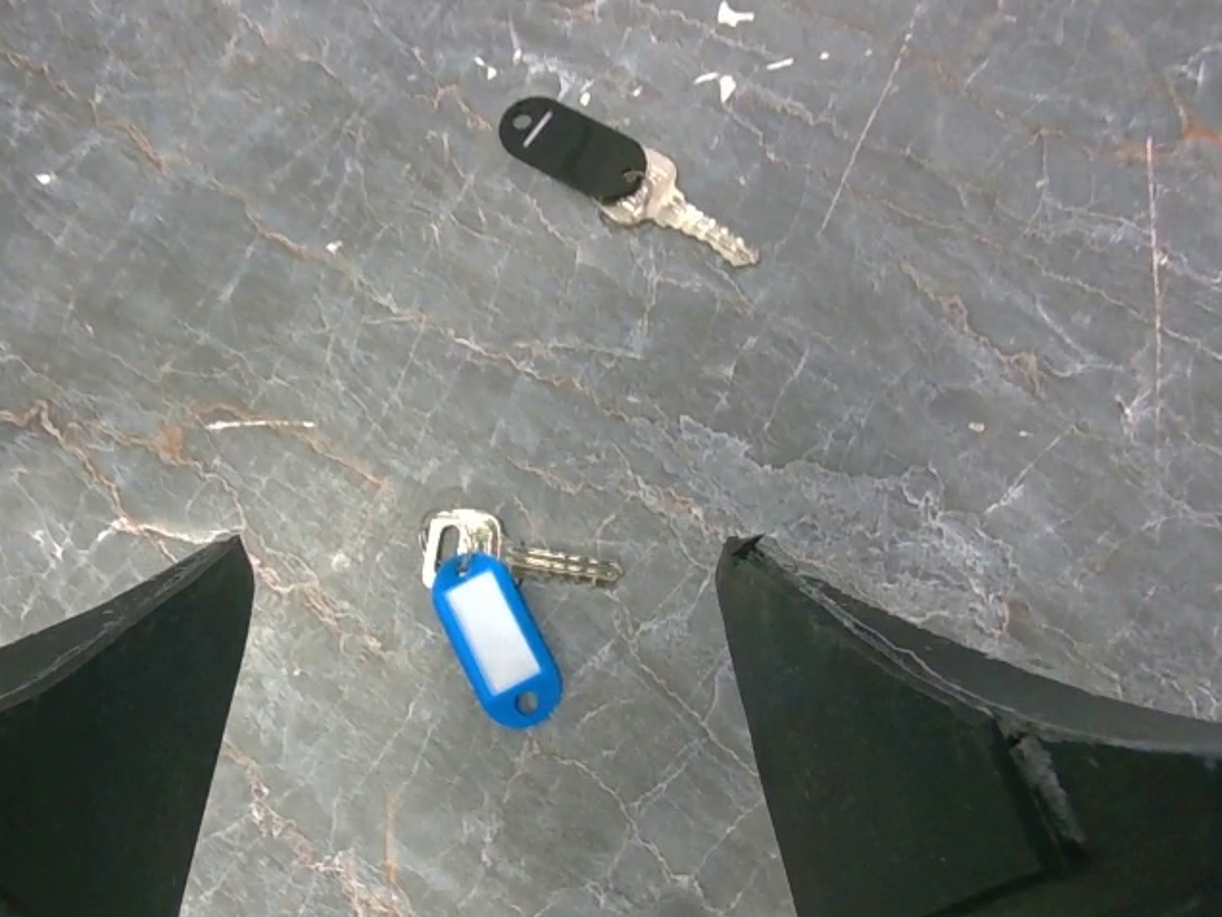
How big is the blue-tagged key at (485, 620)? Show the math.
Real size: about 4.8 cm
Edges: (455, 558), (537, 723)
Apparent size = sqrt((537 - 455)^2 + (723 - 558)^2) = 184 px
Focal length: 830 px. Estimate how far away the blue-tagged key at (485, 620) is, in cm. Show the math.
Distance = focal length * real size / apparent size = 830 * 4.8 / 184 = 21.7 cm
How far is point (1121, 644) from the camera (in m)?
0.205
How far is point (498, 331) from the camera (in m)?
0.242
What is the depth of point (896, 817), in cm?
8.5
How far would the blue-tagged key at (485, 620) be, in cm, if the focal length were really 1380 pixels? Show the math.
Distance = focal length * real size / apparent size = 1380 * 4.8 / 184 = 36.0 cm
